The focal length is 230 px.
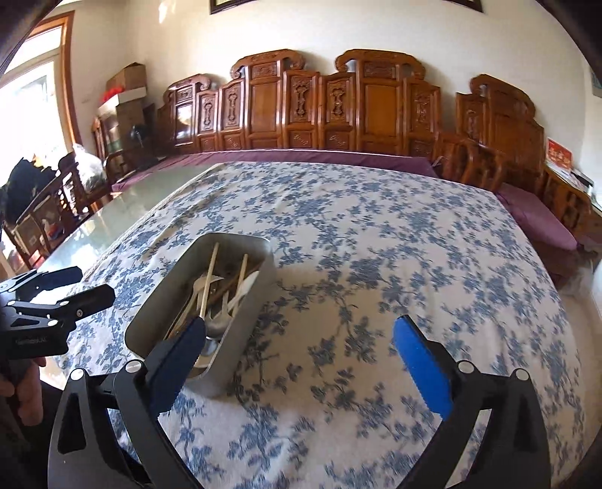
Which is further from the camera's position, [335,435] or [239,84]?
[239,84]

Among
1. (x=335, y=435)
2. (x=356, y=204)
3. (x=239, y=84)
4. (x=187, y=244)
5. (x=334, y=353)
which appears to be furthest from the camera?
(x=239, y=84)

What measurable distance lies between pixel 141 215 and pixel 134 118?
162.0 centimetres

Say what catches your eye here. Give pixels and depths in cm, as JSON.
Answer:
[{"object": "metal tray", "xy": [244, 327], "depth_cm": 23.7}]

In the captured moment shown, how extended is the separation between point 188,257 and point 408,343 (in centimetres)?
29.6

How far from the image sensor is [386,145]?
1.129m

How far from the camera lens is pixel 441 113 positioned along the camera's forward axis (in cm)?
93.3

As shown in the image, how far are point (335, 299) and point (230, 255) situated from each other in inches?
6.75

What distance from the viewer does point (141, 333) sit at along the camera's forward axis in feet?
0.704

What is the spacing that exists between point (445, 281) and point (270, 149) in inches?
50.72

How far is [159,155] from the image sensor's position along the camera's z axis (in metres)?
1.619

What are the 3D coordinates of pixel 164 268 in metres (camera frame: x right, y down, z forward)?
(-0.232, 0.025, 0.351)

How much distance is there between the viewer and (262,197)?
526mm

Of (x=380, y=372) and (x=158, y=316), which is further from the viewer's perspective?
(x=158, y=316)

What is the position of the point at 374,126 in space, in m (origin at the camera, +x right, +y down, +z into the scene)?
(0.417, -0.711, 1.103)

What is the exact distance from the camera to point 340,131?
1.177 meters

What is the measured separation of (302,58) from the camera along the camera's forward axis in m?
1.024

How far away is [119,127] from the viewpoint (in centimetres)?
123.0
